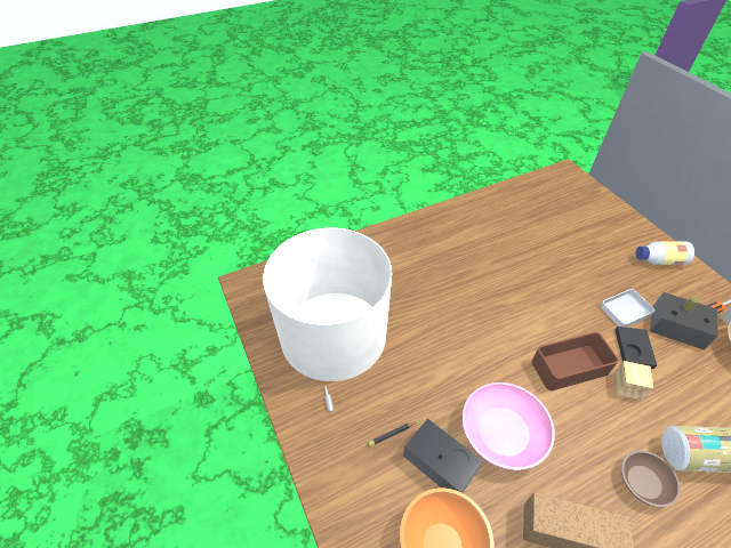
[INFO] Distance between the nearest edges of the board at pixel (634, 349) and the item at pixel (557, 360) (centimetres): 3.4
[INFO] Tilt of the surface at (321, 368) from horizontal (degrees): 89
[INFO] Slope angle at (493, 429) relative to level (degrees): 0
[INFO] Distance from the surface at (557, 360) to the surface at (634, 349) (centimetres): 15.1
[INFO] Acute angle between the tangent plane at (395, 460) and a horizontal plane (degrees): 0
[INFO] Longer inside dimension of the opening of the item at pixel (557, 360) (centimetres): 12.1
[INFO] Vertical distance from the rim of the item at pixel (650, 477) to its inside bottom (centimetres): 2.0
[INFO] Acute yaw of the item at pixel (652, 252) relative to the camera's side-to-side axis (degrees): 0
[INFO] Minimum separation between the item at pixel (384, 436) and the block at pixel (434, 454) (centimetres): 1.5
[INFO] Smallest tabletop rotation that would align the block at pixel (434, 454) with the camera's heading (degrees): 49
